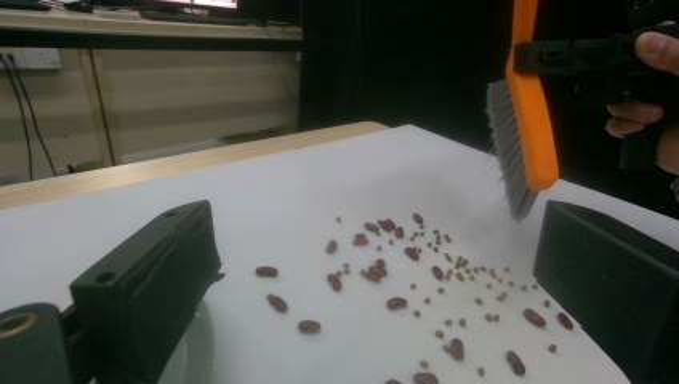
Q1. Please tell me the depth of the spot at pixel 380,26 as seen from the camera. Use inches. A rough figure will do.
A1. 50 in

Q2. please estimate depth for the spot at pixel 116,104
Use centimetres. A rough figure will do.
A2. 128 cm

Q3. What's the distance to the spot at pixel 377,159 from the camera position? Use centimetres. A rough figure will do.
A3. 53 cm

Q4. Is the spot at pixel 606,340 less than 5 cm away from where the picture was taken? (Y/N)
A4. N

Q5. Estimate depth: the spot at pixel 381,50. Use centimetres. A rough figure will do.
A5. 129 cm

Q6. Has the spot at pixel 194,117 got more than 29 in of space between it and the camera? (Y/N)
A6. Y

